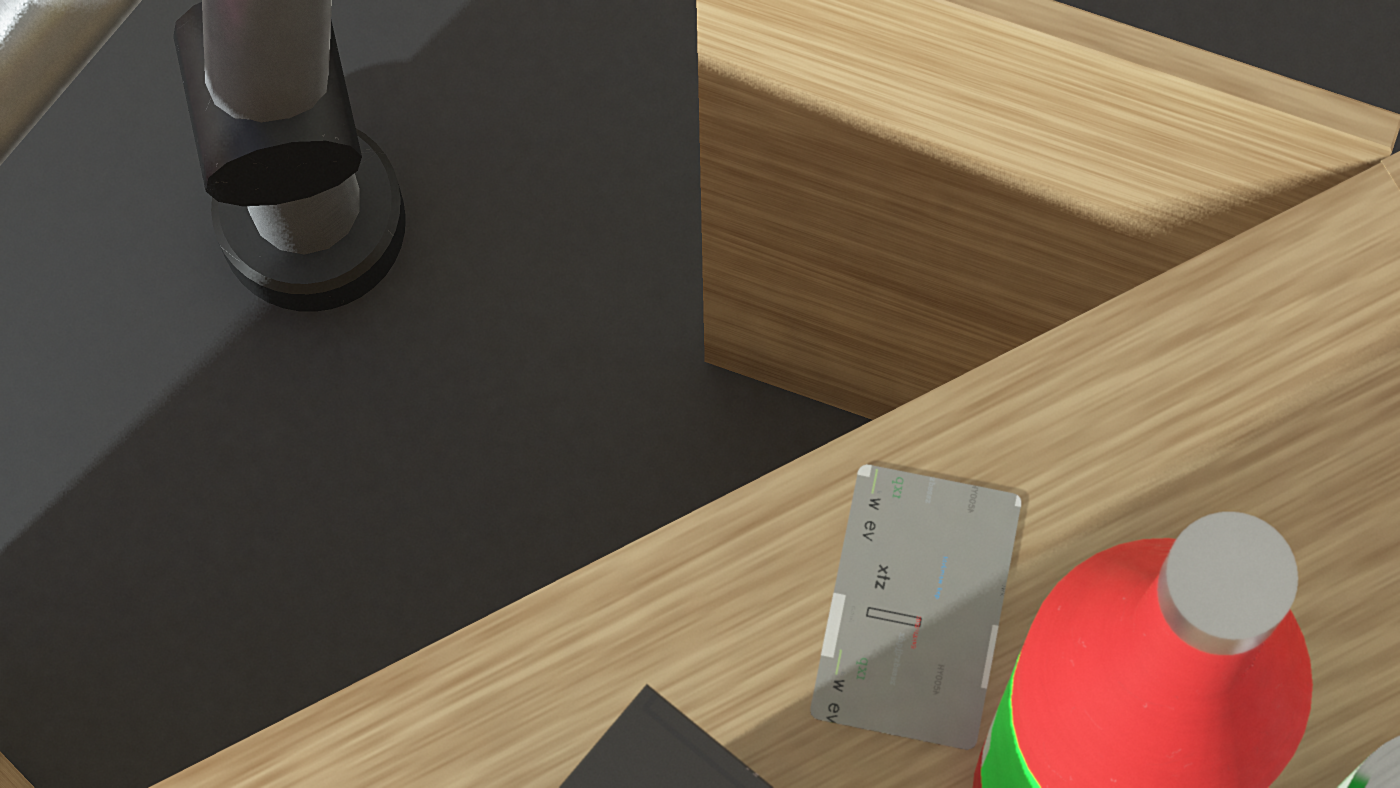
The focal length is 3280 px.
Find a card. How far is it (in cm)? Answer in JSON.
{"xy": [916, 607], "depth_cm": 105.6}
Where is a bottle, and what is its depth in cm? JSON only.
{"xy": [1160, 668], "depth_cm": 79.4}
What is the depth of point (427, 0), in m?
1.675
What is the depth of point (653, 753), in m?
0.884
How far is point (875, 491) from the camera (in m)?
1.067
